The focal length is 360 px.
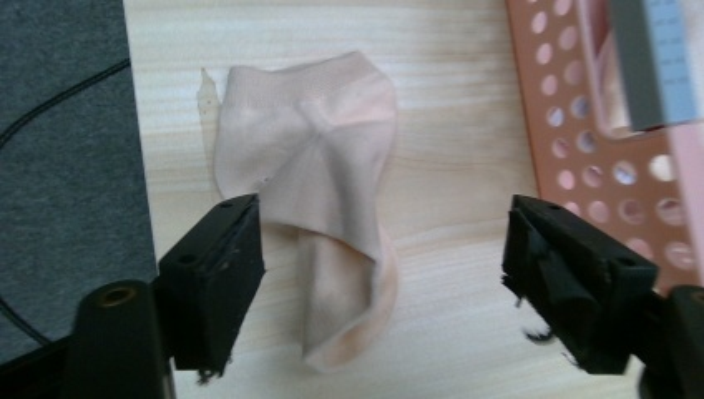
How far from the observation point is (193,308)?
67 mm

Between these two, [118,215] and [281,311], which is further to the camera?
[118,215]

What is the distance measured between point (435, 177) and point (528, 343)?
10.0 centimetres

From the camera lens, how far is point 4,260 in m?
0.681

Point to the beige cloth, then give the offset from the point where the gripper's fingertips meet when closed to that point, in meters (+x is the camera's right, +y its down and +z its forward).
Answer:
(321, 216), offset (-0.023, 0.000, 0.041)

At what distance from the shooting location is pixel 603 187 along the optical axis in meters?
0.147

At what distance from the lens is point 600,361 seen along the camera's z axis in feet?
0.230

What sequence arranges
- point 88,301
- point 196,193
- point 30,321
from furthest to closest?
point 30,321 > point 196,193 > point 88,301

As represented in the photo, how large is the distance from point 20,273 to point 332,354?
0.814 metres

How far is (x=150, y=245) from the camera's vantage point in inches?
28.56

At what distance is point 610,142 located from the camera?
0.140m

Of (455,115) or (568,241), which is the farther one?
(455,115)

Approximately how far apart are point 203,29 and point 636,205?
194mm

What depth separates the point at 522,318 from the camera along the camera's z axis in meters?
0.186

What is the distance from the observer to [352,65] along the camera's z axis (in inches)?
6.90

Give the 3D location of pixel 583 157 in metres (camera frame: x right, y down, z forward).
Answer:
(0.100, -0.018, 0.155)

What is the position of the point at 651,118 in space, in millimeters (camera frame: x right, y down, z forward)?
(93, -25, 110)

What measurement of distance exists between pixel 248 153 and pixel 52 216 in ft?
2.480
